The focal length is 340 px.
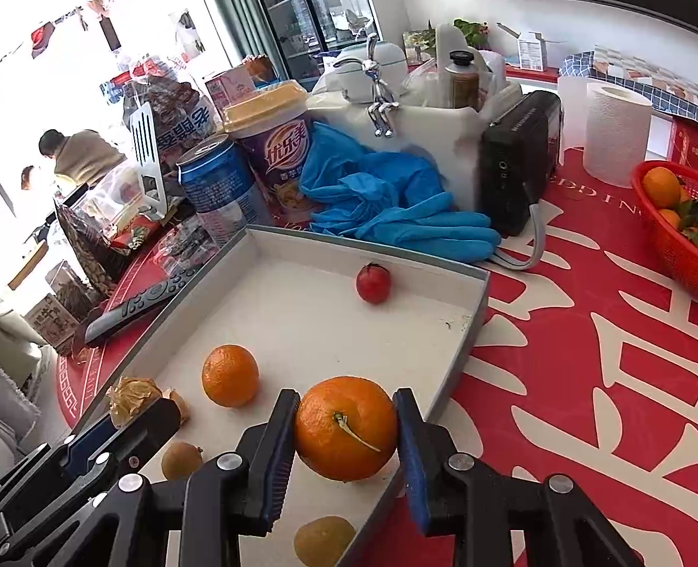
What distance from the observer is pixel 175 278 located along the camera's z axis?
0.974ft

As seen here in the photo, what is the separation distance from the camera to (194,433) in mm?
182

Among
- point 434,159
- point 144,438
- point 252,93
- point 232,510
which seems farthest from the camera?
point 252,93

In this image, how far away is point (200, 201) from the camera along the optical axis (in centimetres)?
26.4

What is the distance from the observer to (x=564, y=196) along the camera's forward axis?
10.40 inches

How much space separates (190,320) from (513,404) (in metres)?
0.237

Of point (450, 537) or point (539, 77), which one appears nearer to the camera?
point (450, 537)

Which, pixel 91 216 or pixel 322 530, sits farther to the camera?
pixel 91 216

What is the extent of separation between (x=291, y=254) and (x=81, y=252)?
0.342m

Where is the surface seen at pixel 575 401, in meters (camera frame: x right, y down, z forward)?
(0.121, 0.060, 0.141)

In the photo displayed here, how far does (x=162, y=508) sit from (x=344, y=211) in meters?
0.243

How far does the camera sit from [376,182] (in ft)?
0.815

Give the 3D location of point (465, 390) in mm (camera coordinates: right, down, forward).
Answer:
(63, 57, 167)

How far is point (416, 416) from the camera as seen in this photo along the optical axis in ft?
0.314

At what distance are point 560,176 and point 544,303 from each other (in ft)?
0.608

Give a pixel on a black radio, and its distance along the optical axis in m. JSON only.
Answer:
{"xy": [516, 158], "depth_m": 0.193}

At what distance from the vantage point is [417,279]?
209 millimetres

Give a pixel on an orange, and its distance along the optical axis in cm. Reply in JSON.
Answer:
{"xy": [345, 427], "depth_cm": 9.0}

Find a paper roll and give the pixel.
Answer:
(614, 131)

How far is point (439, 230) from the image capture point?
0.224 metres
